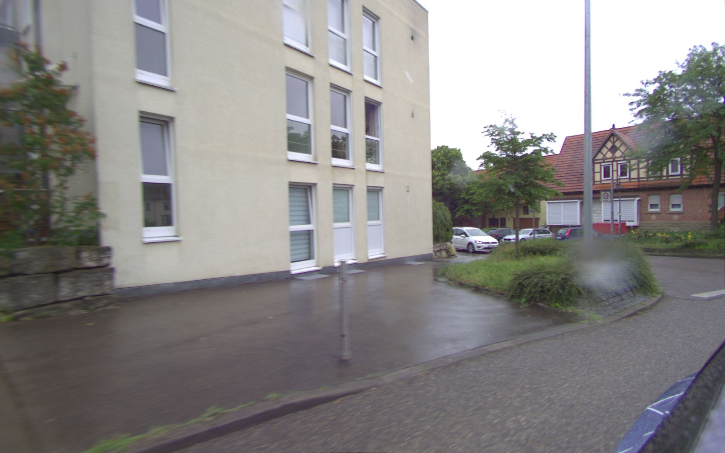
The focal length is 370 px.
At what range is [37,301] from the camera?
4.89 meters

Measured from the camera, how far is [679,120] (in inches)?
789

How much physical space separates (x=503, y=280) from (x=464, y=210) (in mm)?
42864

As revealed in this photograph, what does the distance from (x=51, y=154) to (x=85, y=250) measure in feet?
4.41

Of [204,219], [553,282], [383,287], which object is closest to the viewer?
[553,282]

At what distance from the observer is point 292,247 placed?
9899 mm

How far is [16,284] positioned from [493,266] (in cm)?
848

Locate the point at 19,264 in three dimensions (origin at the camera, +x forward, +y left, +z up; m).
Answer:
(4.83, 4.35, -0.52)

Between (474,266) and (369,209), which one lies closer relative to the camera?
(474,266)

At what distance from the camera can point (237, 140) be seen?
26.7 ft

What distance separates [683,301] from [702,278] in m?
4.29

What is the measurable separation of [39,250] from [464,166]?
49.3 meters

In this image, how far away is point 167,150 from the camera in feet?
23.4

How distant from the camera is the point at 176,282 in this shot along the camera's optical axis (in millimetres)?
7066

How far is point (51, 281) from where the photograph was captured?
199 inches

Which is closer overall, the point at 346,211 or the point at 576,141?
the point at 346,211

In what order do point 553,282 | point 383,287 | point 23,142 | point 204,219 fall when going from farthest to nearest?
point 383,287 > point 204,219 > point 553,282 > point 23,142

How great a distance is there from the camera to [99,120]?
19.9ft

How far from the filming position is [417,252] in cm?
1452

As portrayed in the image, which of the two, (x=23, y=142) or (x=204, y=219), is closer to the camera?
(x=23, y=142)

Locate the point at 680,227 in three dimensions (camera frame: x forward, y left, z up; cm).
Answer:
(2984, -2568, -41)

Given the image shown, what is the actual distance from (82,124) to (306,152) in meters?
5.23

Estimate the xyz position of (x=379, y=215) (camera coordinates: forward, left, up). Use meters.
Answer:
(12.88, -0.74, 0.23)
